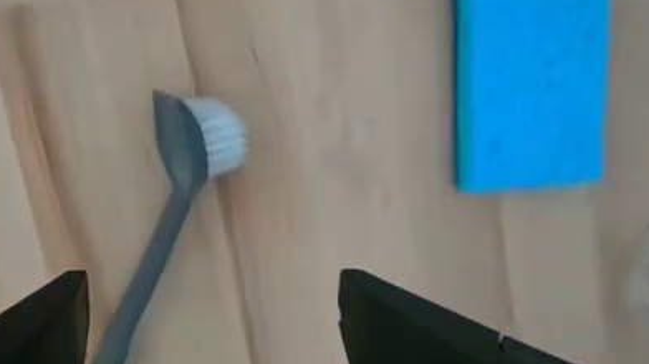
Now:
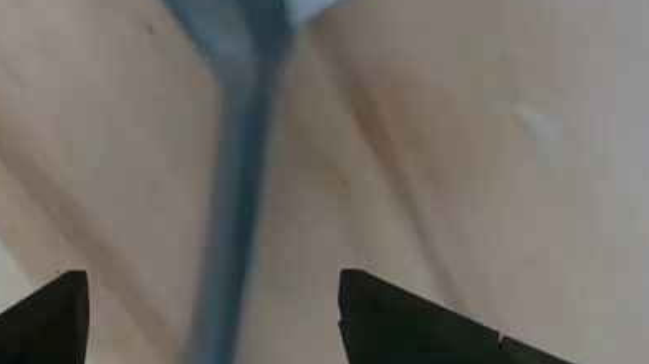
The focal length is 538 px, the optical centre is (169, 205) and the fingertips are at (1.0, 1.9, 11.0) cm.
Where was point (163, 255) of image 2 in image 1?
[117, 257]
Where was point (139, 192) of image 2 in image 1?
[117, 224]
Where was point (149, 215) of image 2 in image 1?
[118, 236]
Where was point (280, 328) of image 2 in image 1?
[164, 316]
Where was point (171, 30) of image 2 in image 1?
[157, 161]
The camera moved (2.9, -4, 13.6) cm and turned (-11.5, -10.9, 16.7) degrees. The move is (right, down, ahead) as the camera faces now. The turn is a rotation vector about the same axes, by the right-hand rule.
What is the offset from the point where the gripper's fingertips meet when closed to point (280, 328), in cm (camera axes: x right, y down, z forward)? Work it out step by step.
In image 1: (164, 316)
Lens distortion: small
Without the rotation = (164, 316) rotated by (11.5, 10.9, -16.7) degrees = (282, 191)
Disparity in y = 191 - 328 = -137 px
Pixels from centre = 191 - 205 = -14 px
Depth = (focal length * move down - pixels from centre * move ahead) / disparity = (538 * (-4) - (-14) * 13.6) / (-137) = (-2152 - (-190.4)) / (-137) = -1961.6 / (-137) = 14.3 cm
Right of the camera = (x - centre x) * depth / focal length = (280 - 169) * 14.3 / 538 = 3.0 cm
Down from the camera = (y - centre y) * depth / focal length = (328 - 205) * 14.3 / 538 = 3.3 cm
Offset = (right, down, depth) - fingertips = (3.0, 3.3, 14.3) - (1.0, 1.9, 11.0) = (2.0, 1.4, 3.3) cm
Between the fingers? no
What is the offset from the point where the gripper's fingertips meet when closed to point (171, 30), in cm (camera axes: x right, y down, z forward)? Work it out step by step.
In image 1: (157, 161)
Lens distortion: small
Without the rotation = (157, 161) rotated by (11.5, 10.9, -16.7) degrees = (231, 39)
Disparity in x = 231 - 171 = 60 px
Pixels from centre = 231 - 169 = 62 px
Depth = (focal length * move right - pixels from centre * move ahead) / disparity = (538 * 2.9 - 62 * 13.6) / 60 = (1560.2 - 843.2) / 60 = 717 / 60 = 11.9 cm
Right of the camera = (x - centre x) * depth / focal length = (171 - 169) * 11.9 / 538 = 0.0 cm
Down from the camera = (y - centre y) * depth / focal length = (30 - 205) * 11.9 / 538 = -3.9 cm
Offset = (right, down, depth) - fingertips = (0.0, -3.9, 11.9) - (1.0, 1.9, 11.0) = (-1.0, -5.8, 0.9) cm
Between the fingers? no
